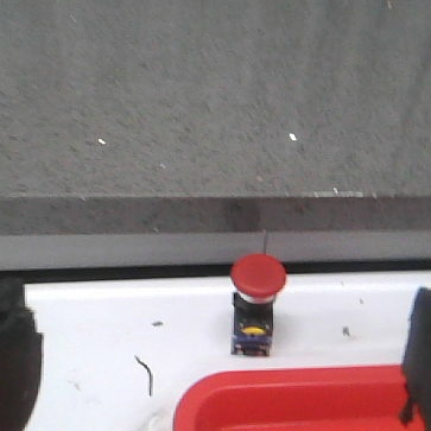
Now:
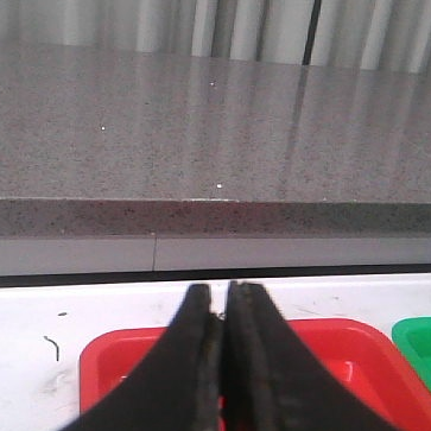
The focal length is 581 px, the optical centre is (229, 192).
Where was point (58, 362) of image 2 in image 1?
[151, 398]
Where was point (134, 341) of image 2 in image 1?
[239, 390]
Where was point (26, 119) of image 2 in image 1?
[119, 65]
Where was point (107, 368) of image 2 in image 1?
[206, 426]
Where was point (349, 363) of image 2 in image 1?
out of view
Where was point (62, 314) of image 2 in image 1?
[156, 323]
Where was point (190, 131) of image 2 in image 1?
[312, 75]
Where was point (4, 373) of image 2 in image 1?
[90, 413]
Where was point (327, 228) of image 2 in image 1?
out of view
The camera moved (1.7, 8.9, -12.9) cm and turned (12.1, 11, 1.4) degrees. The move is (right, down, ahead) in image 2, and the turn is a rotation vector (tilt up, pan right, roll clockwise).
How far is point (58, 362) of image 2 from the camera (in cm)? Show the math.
Match in image 1: (151, 398)
Lens distortion: small
Without the rotation = (151, 398) rotated by (-12.1, -11, -1.4) degrees = (25, 568)
Parallax in y = 568 − 362 = 206 px
Pixels from centre = 568 − 192 = 376 px
Depth = (focal length × move down − pixels from centre × move ahead) ÷ parallax = (581 × 8.9 − 376 × (-12.9)) ÷ 206 = (5170.9 − (-4850.4)) ÷ 206 = 10021.3 ÷ 206 = 48.6 cm
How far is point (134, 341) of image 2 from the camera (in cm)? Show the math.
Match in image 1: (239, 390)
Lens distortion: small
Without the rotation = (239, 390) rotated by (-12.1, -11, -1.4) degrees = (128, 546)
Parallax in y = 546 − 341 = 205 px
Pixels from centre = 546 − 192 = 354 px
Depth = (focal length × move down − pixels from centre × move ahead) ÷ parallax = (581 × 8.9 − 354 × (-12.9)) ÷ 205 = (5170.9 − (-4566.6)) ÷ 205 = 9737.5 ÷ 205 = 47.5 cm
